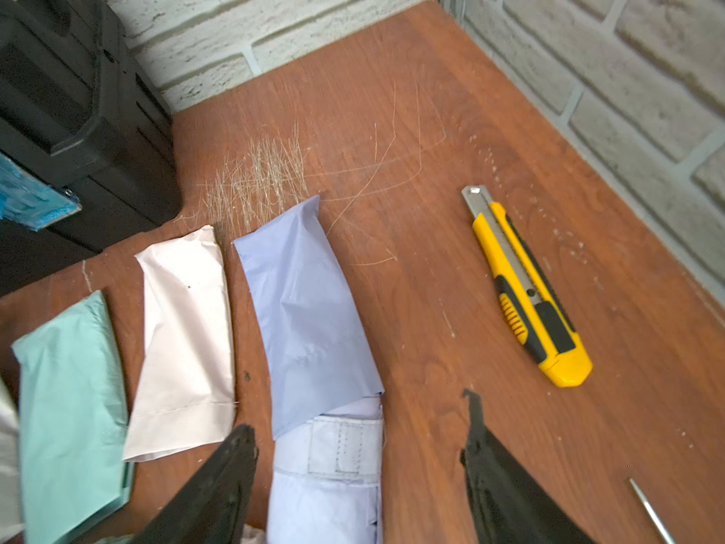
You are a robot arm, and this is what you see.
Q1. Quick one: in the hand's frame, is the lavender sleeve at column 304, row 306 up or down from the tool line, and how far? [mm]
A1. 34 down

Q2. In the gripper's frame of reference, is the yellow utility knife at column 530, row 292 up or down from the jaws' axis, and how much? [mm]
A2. 26 down

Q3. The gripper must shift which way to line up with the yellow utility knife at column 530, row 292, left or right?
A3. right

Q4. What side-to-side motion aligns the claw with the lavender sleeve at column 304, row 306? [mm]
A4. 46 left

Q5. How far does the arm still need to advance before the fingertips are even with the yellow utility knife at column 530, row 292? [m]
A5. 0.131

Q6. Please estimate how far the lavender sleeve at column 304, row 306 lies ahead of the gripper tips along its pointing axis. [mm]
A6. 124

